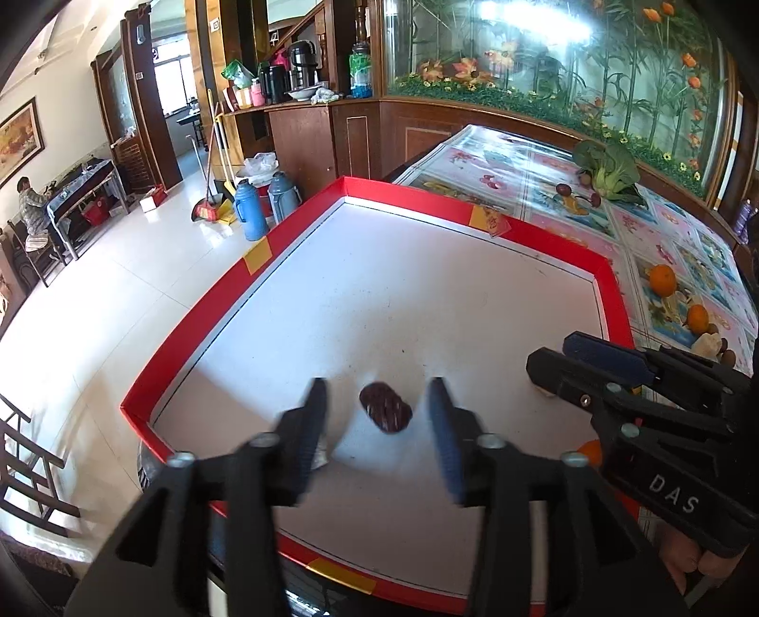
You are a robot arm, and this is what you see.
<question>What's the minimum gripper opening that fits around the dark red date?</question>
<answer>roughly 0.019 m</answer>
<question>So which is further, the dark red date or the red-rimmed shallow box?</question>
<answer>the red-rimmed shallow box</answer>
